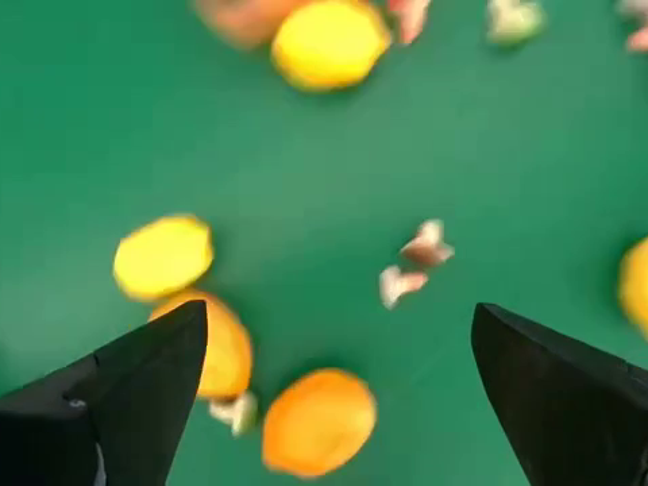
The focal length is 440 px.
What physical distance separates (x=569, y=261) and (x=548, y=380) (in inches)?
10.63

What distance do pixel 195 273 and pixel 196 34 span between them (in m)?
0.170

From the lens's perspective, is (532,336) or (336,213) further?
(336,213)

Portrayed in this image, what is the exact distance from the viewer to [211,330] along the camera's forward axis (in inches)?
10.94

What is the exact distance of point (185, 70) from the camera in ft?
1.000

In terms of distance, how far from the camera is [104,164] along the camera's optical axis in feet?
1.002

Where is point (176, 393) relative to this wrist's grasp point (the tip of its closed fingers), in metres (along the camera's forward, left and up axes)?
(-0.012, 0.035, -0.015)

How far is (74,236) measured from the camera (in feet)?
1.006

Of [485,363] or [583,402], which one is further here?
[485,363]

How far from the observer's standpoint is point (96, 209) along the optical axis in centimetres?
30.7

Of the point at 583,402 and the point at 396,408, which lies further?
the point at 396,408

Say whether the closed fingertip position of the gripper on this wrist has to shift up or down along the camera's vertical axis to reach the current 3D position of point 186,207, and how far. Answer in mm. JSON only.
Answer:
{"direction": "up", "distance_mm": 46}

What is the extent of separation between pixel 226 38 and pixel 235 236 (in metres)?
0.141

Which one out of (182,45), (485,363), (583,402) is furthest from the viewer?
(182,45)

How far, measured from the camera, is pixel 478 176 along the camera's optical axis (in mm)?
315

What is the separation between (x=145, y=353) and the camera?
80 mm

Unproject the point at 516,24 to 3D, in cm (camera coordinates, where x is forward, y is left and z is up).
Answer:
(29.2, -12.3, 14.0)

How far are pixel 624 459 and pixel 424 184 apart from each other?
25.7 cm

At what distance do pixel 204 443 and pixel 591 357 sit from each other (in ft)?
0.986

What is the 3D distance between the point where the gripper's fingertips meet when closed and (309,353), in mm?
215

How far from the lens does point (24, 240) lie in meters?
0.306

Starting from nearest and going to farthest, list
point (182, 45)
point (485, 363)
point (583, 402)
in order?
point (583, 402) → point (485, 363) → point (182, 45)

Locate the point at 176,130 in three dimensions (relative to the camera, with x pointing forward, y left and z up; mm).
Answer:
(306, 107, 81)

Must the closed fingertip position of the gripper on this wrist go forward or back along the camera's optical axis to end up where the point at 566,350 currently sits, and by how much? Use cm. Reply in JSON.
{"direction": "back", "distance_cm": 2.7}

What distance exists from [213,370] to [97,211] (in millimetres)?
145

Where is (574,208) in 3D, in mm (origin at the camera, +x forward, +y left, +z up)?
(318, -173, 24)

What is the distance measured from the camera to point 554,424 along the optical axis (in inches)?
3.21
